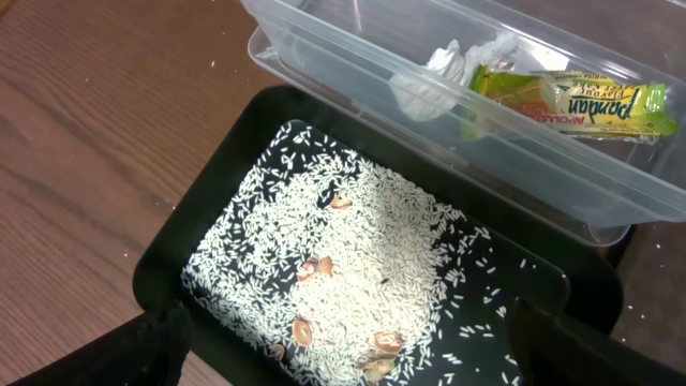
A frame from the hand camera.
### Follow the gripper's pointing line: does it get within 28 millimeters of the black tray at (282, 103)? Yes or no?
no

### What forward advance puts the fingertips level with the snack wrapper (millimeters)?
~177 millimeters

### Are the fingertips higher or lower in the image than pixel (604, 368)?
higher

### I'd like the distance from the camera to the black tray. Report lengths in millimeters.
~271 millimeters

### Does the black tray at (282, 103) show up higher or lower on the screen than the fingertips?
higher

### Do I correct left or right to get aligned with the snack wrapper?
right

